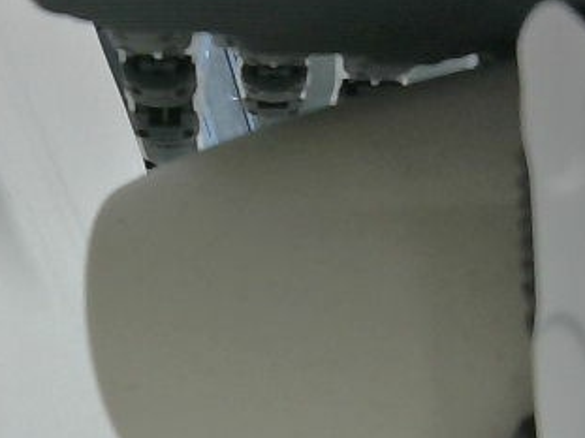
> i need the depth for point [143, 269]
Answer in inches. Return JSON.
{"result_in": 4.8}
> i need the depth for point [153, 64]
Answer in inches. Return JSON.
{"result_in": 6.3}
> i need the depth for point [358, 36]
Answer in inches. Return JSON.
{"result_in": 4.0}
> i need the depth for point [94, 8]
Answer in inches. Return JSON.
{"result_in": 3.8}
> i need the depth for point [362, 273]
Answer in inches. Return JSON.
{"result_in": 4.2}
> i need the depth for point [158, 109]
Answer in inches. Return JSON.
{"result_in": 7.0}
